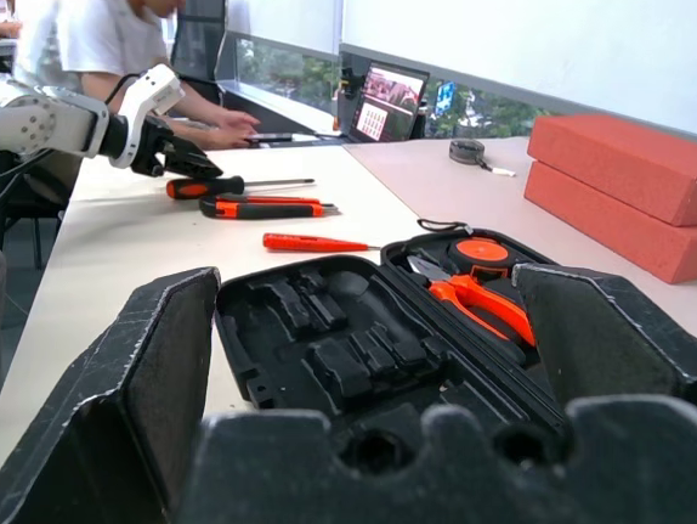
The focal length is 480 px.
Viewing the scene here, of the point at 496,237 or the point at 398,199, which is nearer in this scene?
the point at 496,237

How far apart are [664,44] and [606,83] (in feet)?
0.34

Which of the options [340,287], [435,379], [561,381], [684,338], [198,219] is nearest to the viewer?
[684,338]

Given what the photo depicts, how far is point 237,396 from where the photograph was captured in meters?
0.30

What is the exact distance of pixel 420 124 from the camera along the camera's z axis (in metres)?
1.03

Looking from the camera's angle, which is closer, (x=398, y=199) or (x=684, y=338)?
(x=684, y=338)

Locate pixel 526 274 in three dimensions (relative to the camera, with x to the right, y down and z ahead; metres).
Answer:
(0.036, 0.002, 0.097)

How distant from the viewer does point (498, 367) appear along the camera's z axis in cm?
30.6

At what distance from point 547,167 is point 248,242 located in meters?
0.38

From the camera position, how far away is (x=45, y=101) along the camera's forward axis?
0.42 metres

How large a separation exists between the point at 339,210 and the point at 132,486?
0.54 metres

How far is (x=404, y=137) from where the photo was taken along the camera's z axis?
102.5cm

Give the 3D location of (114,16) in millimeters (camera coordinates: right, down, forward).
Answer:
(-504, -530, 1017)

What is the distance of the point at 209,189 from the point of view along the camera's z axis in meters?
0.56

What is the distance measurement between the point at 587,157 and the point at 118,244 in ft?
1.70

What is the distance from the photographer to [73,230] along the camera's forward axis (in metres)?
0.48

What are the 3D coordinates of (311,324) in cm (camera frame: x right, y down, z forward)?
(-2.6, 4.4, 34.3)

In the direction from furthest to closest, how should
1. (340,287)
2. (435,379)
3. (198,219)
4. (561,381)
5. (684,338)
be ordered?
1. (198,219)
2. (340,287)
3. (435,379)
4. (561,381)
5. (684,338)

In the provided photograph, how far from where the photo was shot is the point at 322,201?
614mm

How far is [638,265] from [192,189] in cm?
49.7

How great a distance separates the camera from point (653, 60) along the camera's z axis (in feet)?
2.63
